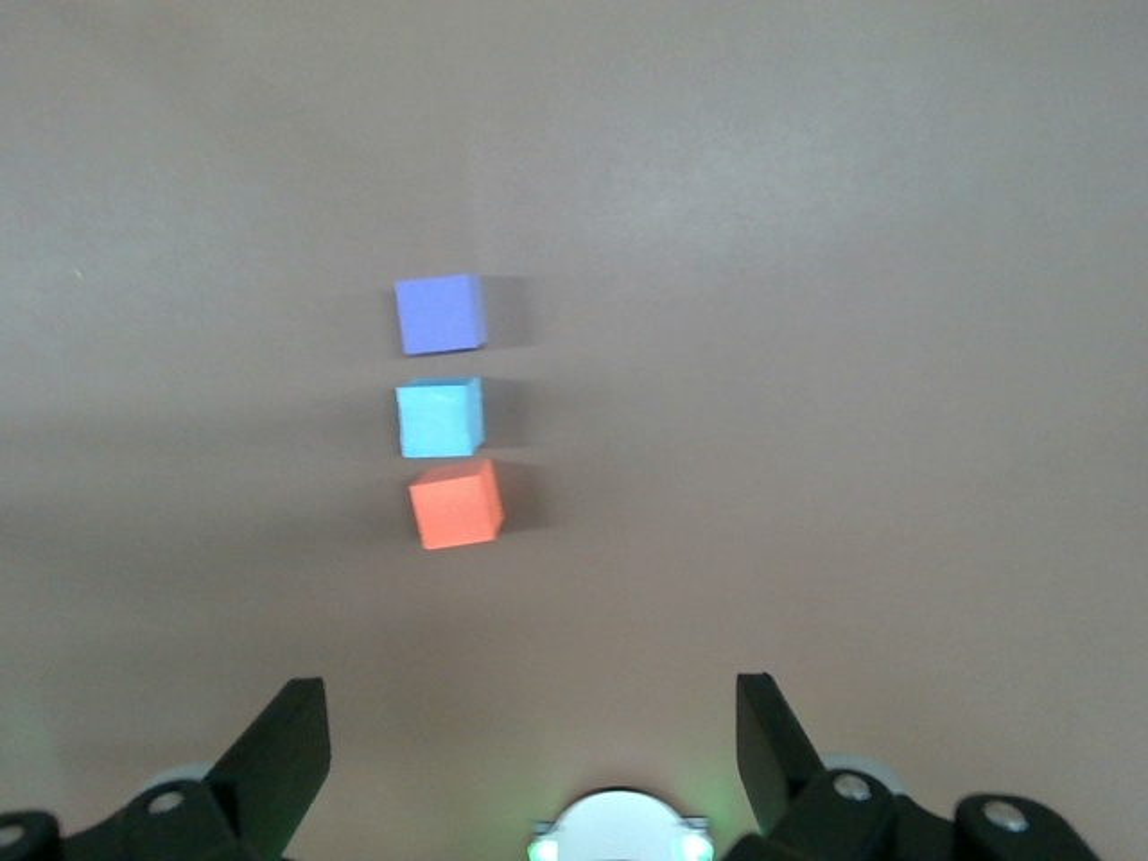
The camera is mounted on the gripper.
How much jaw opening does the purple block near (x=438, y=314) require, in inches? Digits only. 2.7
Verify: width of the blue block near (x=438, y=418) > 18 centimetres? No
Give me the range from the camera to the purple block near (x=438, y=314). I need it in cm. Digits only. 56.5
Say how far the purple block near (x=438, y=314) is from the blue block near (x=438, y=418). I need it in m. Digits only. 0.086
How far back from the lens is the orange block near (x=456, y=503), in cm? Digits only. 60.6
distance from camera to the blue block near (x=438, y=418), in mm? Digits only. 581
